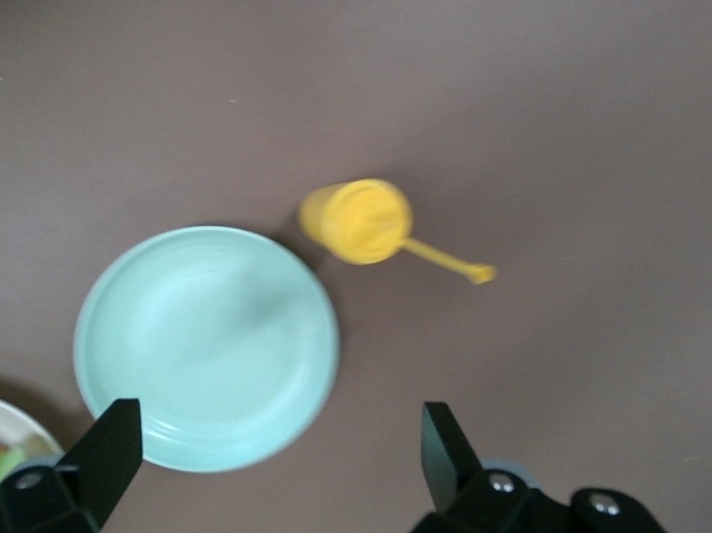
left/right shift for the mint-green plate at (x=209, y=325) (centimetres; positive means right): -7.7
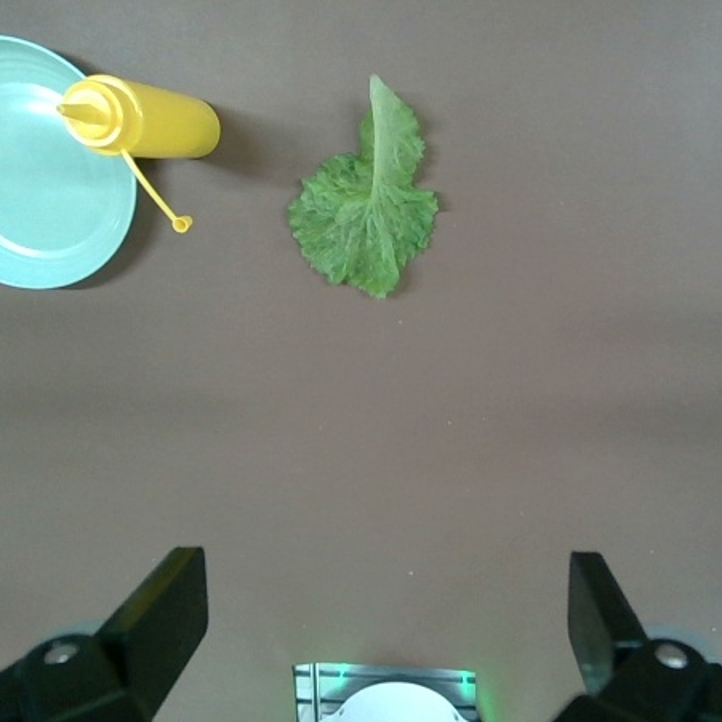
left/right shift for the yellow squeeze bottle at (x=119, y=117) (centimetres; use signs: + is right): -17.6
